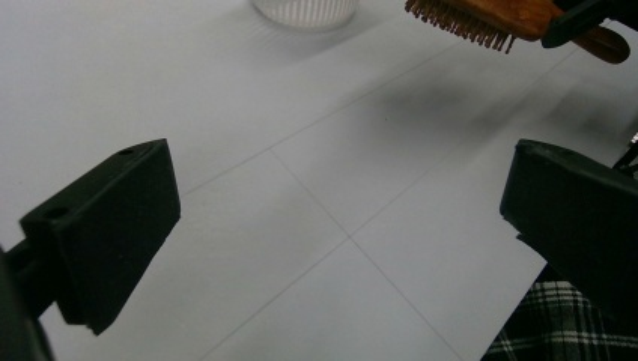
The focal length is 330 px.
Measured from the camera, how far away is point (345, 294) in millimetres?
206

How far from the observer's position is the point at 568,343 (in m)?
0.22

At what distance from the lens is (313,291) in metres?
0.20

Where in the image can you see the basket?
[304,12]

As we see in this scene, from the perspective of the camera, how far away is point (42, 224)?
0.176 feet

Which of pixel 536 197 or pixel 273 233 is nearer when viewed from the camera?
pixel 536 197

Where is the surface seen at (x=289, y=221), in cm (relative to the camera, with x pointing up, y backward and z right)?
(-2.8, -22.6, -2.0)

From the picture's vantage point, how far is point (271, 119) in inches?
10.74

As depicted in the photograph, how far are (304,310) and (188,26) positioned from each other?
0.938 ft

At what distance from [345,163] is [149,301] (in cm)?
16.3

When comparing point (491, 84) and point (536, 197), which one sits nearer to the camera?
point (536, 197)

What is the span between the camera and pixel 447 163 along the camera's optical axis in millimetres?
279

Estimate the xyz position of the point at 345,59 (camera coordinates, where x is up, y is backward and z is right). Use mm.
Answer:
(123, -331, 26)

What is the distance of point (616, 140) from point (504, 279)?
0.765 ft

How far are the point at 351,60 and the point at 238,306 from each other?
0.25 m

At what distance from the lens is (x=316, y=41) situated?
0.34m

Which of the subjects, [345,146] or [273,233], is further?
[345,146]

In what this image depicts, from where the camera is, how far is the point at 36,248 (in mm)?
55
